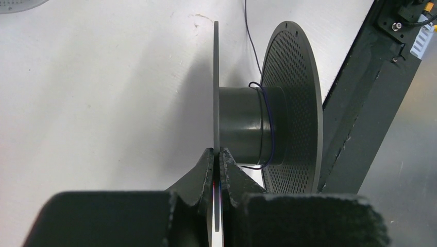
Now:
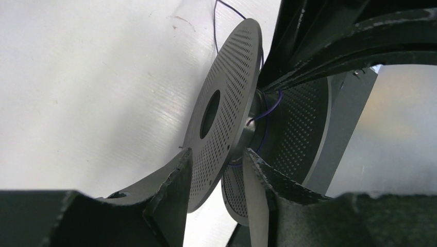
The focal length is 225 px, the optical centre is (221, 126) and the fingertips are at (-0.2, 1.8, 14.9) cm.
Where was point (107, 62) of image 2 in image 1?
[132, 65]
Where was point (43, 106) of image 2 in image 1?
[78, 110]
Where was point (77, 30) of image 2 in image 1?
[103, 36]
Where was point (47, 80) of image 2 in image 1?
[80, 86]
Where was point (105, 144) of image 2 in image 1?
[133, 144]
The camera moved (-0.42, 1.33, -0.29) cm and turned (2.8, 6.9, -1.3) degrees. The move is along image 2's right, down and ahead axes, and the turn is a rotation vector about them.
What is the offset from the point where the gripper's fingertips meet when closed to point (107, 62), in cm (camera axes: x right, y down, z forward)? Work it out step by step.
Same point in image 1: (132, 65)
Lens distortion: small
Corrected for the turn = (132, 65) rotated by (-2.8, -6.9, 1.3) degrees = (102, 71)
Shift in y = 71 - 62 = 9 px, too small to triangulate
Depth ≈ 29.6 cm
Right of the camera ≈ -15.2 cm
Down from the camera ≈ -8.5 cm
From the fingertips = (right, down, depth) - fingertips = (-15.2, -8.5, 29.6) - (-0.2, 1.8, 14.9) = (-15.0, -10.3, 14.7) cm
If I closed now, would that point be between the fingertips? no
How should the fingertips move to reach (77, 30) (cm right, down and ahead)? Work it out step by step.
Same point in image 1: (103, 36)
Lens distortion: small
Corrected for the turn = (103, 36) rotated by (-2.8, -6.9, 1.3) degrees = (71, 39)
Shift in y = 39 - 30 = 9 px, too small to triangulate
Depth ≈ 28.4 cm
Right of the camera ≈ -18.6 cm
Down from the camera ≈ -12.3 cm
From the fingertips = (right, down, depth) - fingertips = (-18.6, -12.3, 28.4) - (-0.2, 1.8, 14.9) = (-18.4, -14.1, 13.5) cm
If I closed now, would that point be between the fingertips? no
